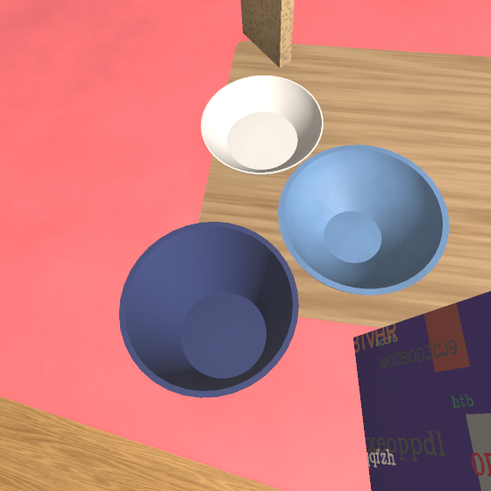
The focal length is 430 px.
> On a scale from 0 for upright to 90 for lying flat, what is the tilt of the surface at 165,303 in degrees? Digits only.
10
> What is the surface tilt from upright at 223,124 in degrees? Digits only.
42
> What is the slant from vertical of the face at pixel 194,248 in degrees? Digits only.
10
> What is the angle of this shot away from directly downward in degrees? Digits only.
23
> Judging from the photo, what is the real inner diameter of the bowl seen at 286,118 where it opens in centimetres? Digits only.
9.1
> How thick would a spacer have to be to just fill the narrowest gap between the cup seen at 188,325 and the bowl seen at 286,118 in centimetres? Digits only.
7.5
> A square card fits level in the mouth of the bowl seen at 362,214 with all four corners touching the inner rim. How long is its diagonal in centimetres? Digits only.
10.2
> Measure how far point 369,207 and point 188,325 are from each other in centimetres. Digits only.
15.7
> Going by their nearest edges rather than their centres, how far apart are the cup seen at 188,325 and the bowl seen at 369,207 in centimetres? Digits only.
2.3
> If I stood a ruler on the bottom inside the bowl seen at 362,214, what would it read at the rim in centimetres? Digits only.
3.5
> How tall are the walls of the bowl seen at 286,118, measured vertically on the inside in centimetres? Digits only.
2.2
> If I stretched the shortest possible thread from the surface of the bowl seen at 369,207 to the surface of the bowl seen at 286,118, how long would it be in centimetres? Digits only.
1.0
